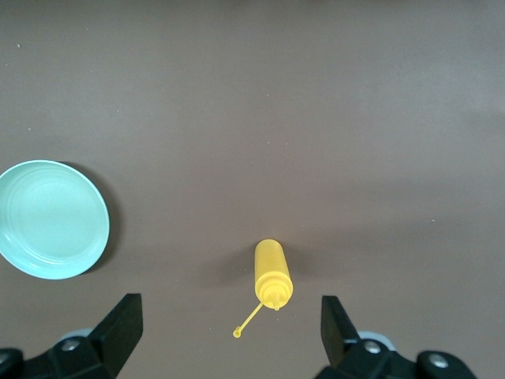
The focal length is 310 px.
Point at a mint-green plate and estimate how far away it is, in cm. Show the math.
Position in the image: (53, 209)
Edge pixels: (54, 162), (54, 279)
Span in the image = 279 − 162 = 117 px
Physical span ≈ 19.6 cm
Distance = focal length × physical span ÷ span in the image = 310 × 19.6 ÷ 117 = 51.9 cm
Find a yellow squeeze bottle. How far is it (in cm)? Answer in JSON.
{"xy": [274, 284], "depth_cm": 37.6}
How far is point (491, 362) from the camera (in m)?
0.55
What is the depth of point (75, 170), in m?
0.47
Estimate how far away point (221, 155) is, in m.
0.49
